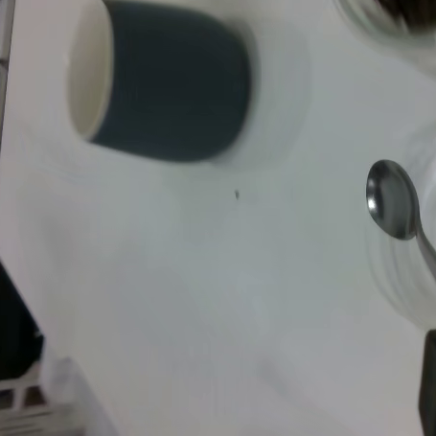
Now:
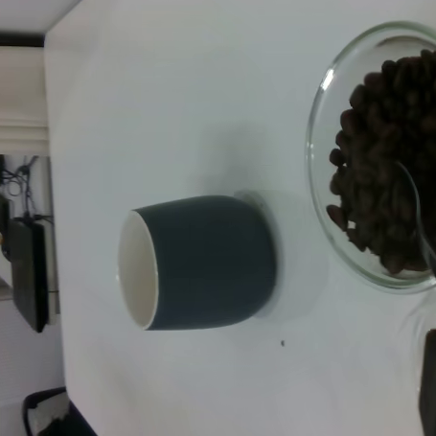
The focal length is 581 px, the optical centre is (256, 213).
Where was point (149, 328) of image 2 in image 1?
[90, 139]
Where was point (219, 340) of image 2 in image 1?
[166, 190]
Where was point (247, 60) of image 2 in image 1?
out of view
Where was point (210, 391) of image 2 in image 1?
[145, 243]
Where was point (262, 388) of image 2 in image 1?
[202, 242]
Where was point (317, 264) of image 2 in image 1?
[296, 106]
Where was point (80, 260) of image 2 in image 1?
[30, 98]
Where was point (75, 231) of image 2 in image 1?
[29, 66]
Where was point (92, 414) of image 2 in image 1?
[15, 263]
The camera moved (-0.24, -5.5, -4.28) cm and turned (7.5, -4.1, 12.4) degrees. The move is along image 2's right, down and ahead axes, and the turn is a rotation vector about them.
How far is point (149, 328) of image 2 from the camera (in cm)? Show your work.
Same point in image 1: (90, 139)
Lens distortion: small
With the camera's turn undone = (90, 139) rotated by (-7.5, 4.1, -12.4) degrees = (131, 248)
Shift in y = 248 - 328 = -80 px
Pixels from centre = 248 - 213 = 35 px
Depth = (focal length * move down - pixels from centre * move ahead) / shift = (581 * (-5.5) - 35 * (-4.28)) / (-80) = (-3195.5 - (-149.8)) / (-80) = -3045.7 / (-80) = 38.1 cm
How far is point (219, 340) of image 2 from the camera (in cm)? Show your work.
Same point in image 1: (166, 190)
Lens distortion: small
With the camera's turn undone = (166, 190) rotated by (-7.5, 4.1, -12.4) degrees = (213, 281)
Shift in y = 281 - 340 = -59 px
Pixels from centre = 281 - 213 = 68 px
Depth = (focal length * move down - pixels from centre * move ahead) / shift = (581 * (-5.5) - 68 * (-4.28)) / (-59) = (-3195.5 - (-291.04)) / (-59) = -2904.46 / (-59) = 49.2 cm
